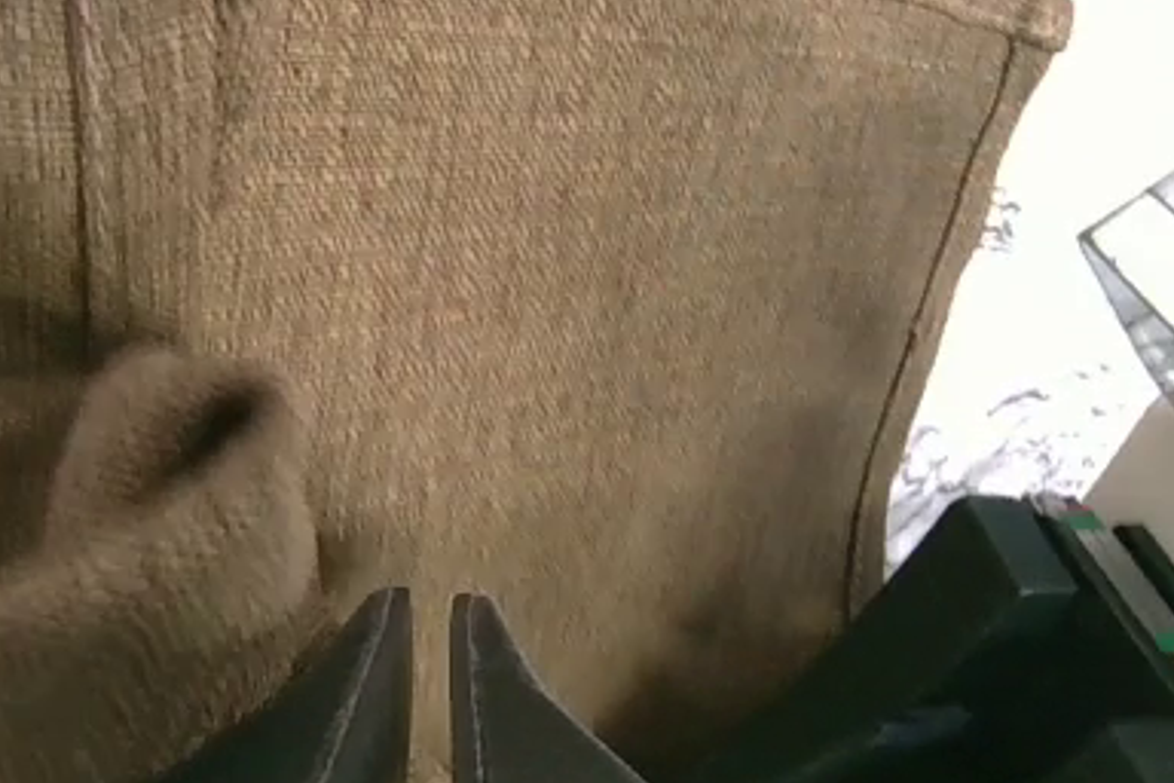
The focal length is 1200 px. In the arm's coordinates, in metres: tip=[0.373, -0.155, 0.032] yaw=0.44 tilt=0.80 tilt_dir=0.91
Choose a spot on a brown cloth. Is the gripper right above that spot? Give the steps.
Brown cloth: pixel (426, 178)
Spot straight below the gripper: (367, 578)
Gap right in the picture ≈ 0.012 m
Gap up in the picture ≈ 0.051 m
Picture right, in the arm's axes = (cos(yaw), sin(yaw)) = (cos(0.44), sin(0.44)) = (0.905, 0.426)
Picture up, in the arm's axes = (-sin(yaw), cos(yaw)) = (-0.426, 0.905)
Move = gap right × picture right + gap up × picture up = 0.012 × (0.905, 0.426) + 0.051 × (-0.426, 0.905) = (-0.011, 0.051) m
Goal = tip + move = (0.373, -0.155) + (-0.011, 0.051) = (0.362, -0.104) m
Distance to move = √((-0.011)² + 0.051²) = 0.052 m
Lined up (within 0.02 m)? 0.052 ≥ 0.02, so no
